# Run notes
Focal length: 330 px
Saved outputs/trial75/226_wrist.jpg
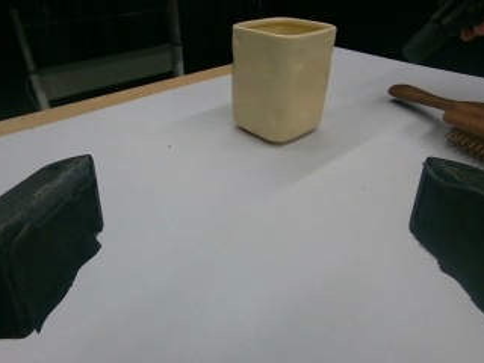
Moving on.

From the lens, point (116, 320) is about 182 mm away.
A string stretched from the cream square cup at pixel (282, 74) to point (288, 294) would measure 195 mm.
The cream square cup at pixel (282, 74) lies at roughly 301 mm from the camera.
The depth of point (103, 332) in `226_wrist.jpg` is 176 mm.
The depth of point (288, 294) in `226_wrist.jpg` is 200 mm.
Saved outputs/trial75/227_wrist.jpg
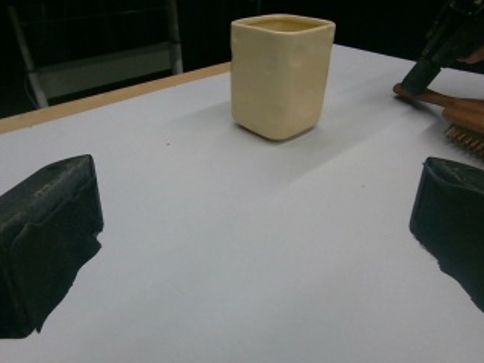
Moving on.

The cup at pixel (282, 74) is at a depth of 302 mm.
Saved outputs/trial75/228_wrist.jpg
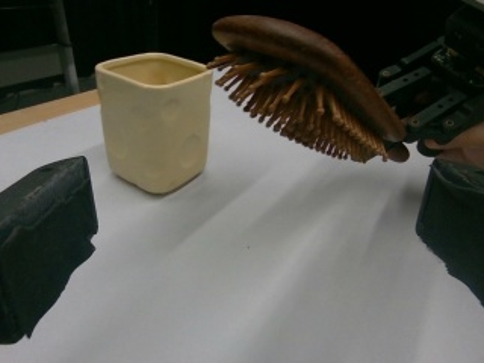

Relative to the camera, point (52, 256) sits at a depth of 69 mm.
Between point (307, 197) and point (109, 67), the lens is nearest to point (109, 67).
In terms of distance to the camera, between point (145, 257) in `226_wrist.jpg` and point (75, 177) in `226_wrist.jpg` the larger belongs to point (145, 257) in `226_wrist.jpg`.
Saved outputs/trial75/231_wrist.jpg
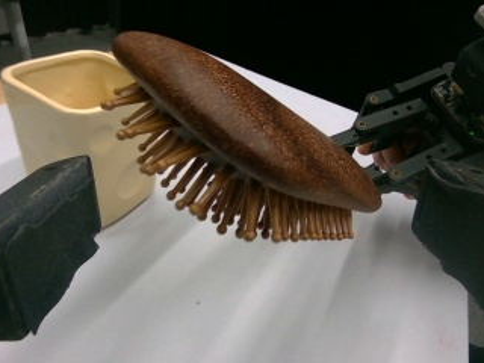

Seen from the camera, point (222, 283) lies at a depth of 247 mm.
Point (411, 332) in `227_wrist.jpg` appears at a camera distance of 181 mm.
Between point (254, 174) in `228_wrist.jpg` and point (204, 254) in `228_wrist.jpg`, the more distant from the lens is point (254, 174) in `228_wrist.jpg`.
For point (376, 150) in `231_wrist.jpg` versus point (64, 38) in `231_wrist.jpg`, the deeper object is point (64, 38) in `231_wrist.jpg`.
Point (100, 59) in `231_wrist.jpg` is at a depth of 253 mm.
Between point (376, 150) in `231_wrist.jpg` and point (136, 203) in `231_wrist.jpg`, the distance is 199 mm.
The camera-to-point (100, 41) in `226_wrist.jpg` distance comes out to 1711 mm.
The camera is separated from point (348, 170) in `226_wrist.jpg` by 317 mm.
